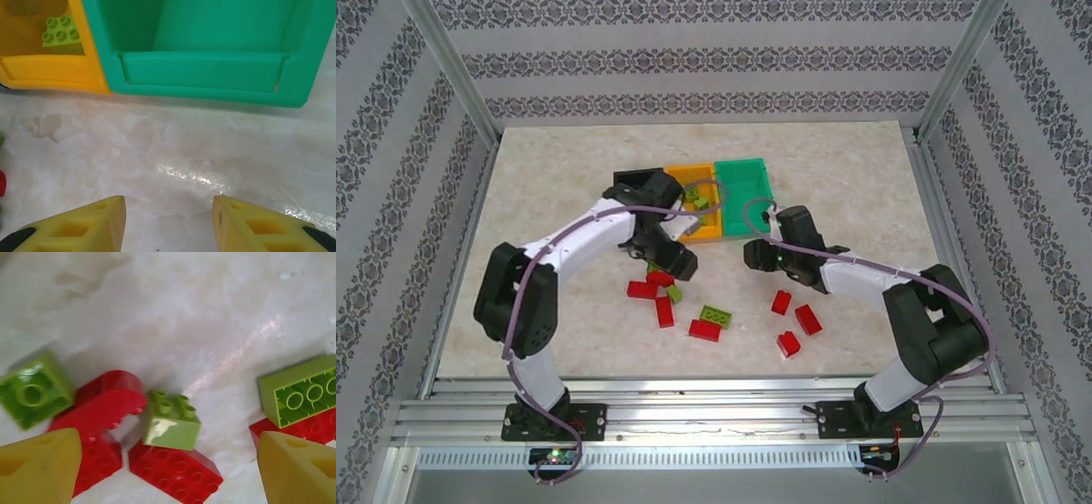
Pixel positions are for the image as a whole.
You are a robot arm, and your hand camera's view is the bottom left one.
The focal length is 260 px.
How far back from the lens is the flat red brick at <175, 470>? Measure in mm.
about 169mm
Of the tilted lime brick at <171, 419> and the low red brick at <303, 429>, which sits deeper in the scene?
the low red brick
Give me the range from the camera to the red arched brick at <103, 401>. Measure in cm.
about 13.8cm
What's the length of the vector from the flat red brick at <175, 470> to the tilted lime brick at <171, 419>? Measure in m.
about 0.044m
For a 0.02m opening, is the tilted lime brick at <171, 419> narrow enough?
no
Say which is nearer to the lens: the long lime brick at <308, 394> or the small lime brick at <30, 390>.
the small lime brick
